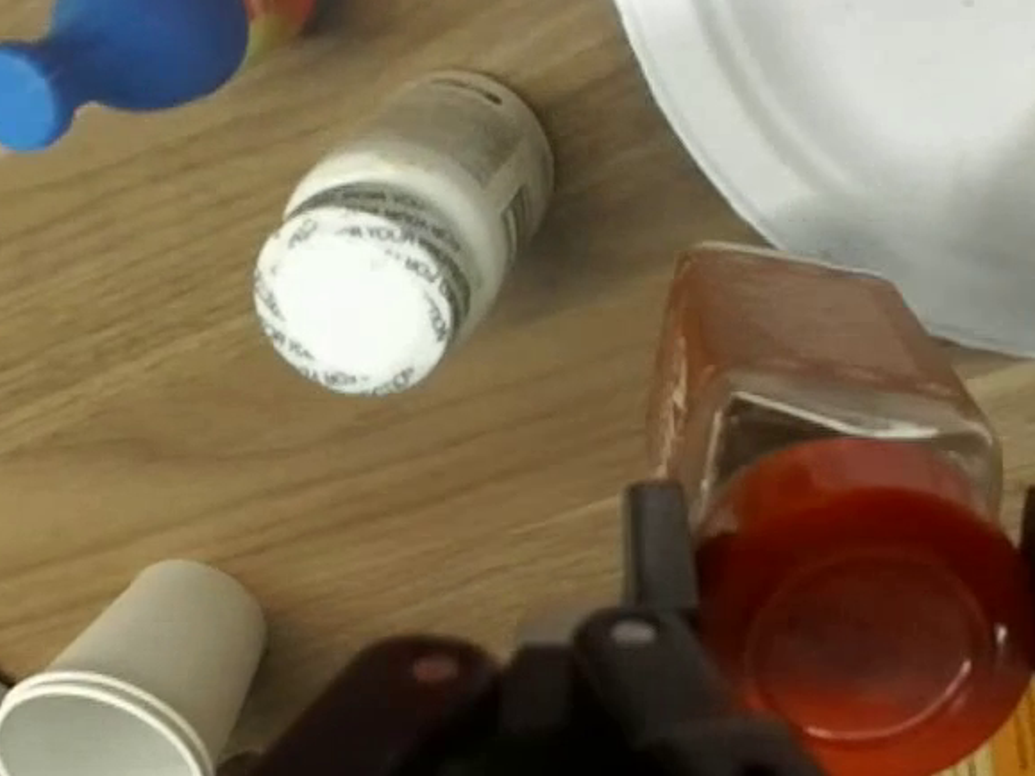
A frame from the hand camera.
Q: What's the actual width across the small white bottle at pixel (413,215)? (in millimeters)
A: 43
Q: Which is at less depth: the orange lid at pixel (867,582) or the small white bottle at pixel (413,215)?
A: orange lid
